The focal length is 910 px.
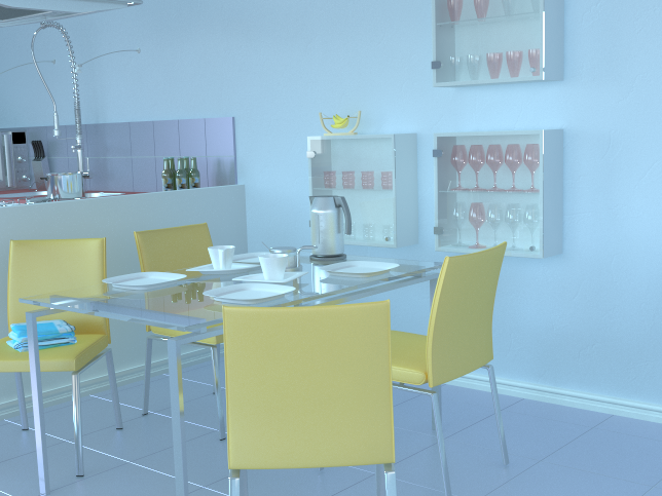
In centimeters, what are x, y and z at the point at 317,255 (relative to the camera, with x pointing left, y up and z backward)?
(5, -3, -323)

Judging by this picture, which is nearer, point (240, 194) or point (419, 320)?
point (419, 320)

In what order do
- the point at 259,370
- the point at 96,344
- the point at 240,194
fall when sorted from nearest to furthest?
1. the point at 259,370
2. the point at 96,344
3. the point at 240,194

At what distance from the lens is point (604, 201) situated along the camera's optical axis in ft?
10.6

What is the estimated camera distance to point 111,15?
15.9 feet

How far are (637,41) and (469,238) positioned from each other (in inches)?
35.2

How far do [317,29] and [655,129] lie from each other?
60.8 inches

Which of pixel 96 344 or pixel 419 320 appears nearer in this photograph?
pixel 96 344

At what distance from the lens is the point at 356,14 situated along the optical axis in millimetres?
3816

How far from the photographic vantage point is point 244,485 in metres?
2.36

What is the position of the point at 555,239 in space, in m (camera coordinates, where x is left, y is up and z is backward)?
(-0.81, 0.03, -3.30)

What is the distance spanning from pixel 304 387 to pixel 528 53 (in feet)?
5.75

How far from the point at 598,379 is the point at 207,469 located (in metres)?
1.45

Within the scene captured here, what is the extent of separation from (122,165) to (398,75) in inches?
73.0

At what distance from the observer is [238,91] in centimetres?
430

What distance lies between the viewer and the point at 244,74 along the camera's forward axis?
4.27 meters

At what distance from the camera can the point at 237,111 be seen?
4325 mm

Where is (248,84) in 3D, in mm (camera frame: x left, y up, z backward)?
(387, 762, -4259)

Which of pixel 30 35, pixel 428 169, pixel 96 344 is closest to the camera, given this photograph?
pixel 96 344

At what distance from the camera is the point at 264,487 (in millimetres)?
2699

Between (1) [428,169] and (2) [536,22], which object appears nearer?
(2) [536,22]

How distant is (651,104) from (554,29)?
1.38 ft

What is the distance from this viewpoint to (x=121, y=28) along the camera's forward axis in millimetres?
4796
